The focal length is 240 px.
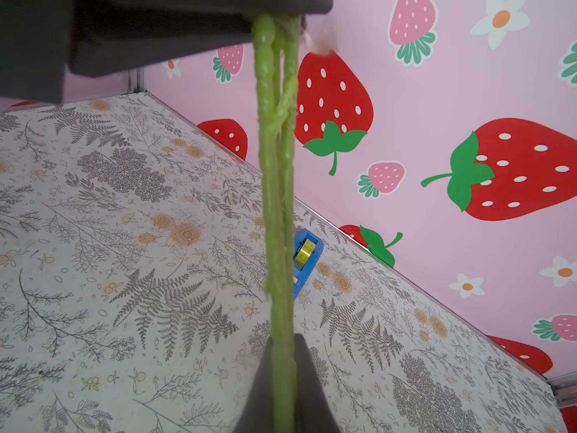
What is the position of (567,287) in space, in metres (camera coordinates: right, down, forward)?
(0.511, 0.121, 0.450)

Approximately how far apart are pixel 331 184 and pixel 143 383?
0.454 meters

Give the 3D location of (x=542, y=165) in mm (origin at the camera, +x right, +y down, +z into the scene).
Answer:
(407, -76, 389)

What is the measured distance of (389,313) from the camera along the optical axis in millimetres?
461

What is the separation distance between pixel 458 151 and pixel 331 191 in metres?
0.247

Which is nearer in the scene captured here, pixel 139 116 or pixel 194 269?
pixel 194 269

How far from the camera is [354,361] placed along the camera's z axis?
1.219 ft

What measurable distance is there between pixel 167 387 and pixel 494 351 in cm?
61.6

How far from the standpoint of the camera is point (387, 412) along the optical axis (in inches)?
13.51

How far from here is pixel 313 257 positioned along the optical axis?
0.415 metres

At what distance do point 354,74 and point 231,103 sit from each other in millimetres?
288

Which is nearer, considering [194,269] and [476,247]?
[194,269]

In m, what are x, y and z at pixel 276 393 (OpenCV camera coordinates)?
(-0.003, 0.044, 0.065)

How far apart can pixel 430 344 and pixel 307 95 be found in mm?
503

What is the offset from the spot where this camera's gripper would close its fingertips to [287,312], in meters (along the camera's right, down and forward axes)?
(0.000, -0.025, -0.029)

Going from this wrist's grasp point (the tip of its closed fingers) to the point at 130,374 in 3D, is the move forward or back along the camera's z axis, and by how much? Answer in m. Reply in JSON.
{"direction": "forward", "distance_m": 0.165}

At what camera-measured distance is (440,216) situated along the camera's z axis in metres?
0.488

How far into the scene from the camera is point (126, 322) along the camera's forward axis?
0.288 m

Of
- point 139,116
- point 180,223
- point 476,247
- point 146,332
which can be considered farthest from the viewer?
point 139,116

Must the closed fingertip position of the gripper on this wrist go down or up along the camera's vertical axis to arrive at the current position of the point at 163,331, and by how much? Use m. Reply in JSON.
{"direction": "down", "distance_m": 0.082}

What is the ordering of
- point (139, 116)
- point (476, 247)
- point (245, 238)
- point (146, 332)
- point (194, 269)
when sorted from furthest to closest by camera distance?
point (139, 116), point (476, 247), point (245, 238), point (194, 269), point (146, 332)

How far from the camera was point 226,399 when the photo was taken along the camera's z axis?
0.280 m

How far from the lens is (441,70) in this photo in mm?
386

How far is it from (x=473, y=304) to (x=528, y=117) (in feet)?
1.198

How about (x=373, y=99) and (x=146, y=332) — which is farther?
(x=373, y=99)

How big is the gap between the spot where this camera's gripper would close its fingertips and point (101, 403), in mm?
262

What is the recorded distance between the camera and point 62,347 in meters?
0.253
